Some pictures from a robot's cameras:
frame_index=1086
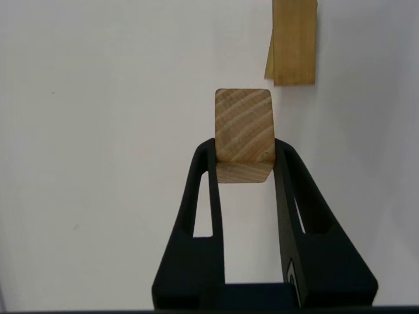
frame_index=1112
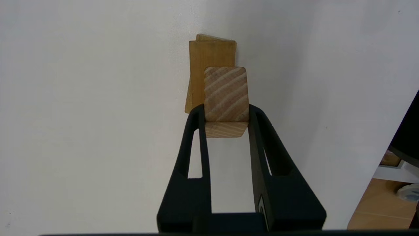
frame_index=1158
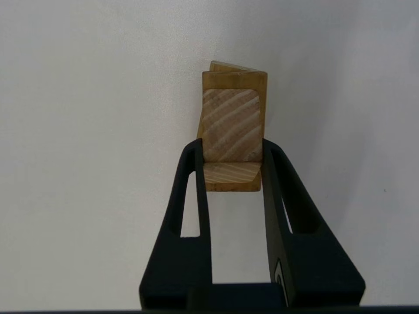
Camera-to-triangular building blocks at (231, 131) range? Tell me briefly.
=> 0.11 meters.
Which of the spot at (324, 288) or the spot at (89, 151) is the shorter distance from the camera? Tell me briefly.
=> That would be the spot at (324, 288).
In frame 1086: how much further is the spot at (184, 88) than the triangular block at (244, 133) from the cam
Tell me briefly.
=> Around 0.16 meters deeper.
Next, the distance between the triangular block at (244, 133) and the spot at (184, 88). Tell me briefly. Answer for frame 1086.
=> I'd say 0.17 meters.
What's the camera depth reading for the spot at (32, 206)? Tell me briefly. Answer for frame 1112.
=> The camera is 0.26 meters from the spot at (32, 206).
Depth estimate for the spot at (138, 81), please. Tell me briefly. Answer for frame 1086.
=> It's roughly 0.28 meters from the lens.
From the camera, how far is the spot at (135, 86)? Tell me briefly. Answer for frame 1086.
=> Roughly 0.29 meters.
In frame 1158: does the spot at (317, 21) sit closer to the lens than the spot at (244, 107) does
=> No
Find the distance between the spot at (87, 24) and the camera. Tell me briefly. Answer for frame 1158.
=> 0.16 meters, roughly.
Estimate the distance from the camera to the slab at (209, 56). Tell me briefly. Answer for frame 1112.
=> 0.13 meters, roughly.
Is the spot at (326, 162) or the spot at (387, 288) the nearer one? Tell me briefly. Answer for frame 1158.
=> The spot at (326, 162) is closer.
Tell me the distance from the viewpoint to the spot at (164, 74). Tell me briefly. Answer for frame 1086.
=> 0.27 meters.
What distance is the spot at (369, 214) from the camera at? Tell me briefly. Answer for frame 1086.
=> The depth is 0.26 meters.
